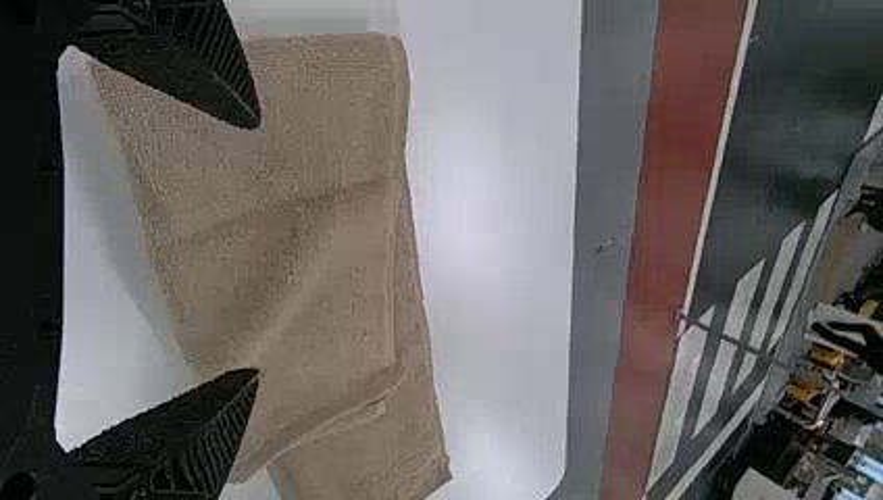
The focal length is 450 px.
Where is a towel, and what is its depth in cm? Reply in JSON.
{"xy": [271, 203], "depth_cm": 28.0}
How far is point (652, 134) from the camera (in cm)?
212.0
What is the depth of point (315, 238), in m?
0.301
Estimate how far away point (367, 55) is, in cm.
28.0
